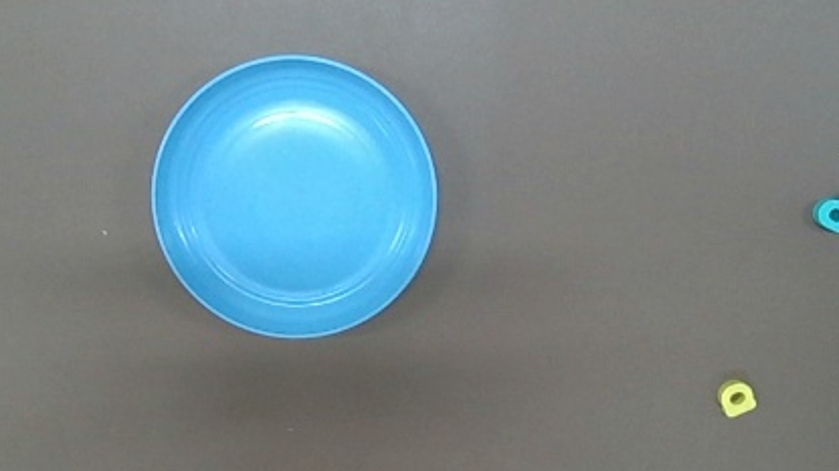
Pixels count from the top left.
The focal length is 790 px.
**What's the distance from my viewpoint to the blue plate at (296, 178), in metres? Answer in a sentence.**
The depth of the blue plate at (296, 178) is 0.555 m.

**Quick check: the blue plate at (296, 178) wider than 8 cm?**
yes

